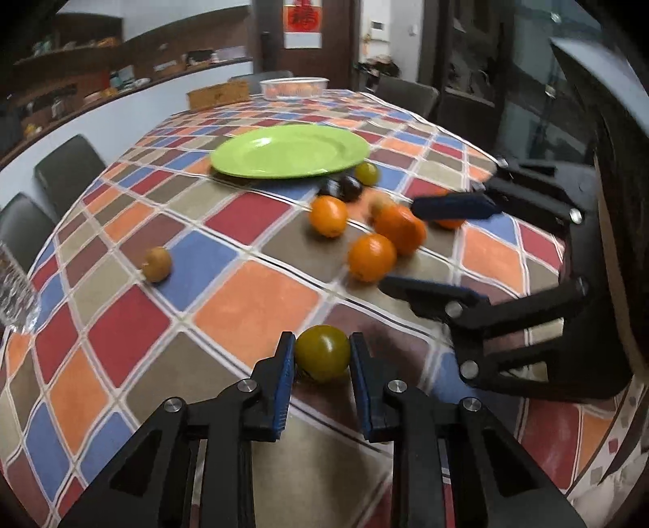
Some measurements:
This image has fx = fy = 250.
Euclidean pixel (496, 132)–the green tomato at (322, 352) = 164.2 cm.
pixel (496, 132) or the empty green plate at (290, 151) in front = The empty green plate at (290, 151).
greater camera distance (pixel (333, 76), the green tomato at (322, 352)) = Pixel (333, 76).
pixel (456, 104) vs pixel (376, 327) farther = Pixel (456, 104).
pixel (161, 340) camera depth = 13.8 cm.
